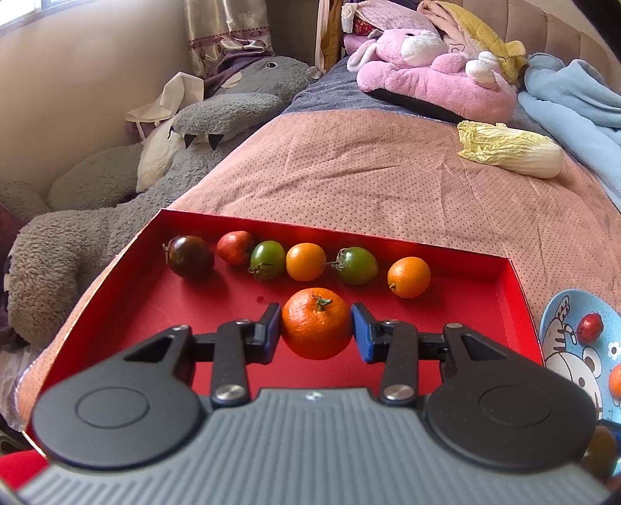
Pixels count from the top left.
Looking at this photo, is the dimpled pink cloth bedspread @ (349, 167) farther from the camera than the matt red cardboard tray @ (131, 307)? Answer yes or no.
Yes
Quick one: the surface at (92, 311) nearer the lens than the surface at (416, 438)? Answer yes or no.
No
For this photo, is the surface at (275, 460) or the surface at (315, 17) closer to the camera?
It looks like the surface at (275, 460) is nearer.
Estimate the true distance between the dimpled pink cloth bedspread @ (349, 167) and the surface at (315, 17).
Close to 1.578 m.
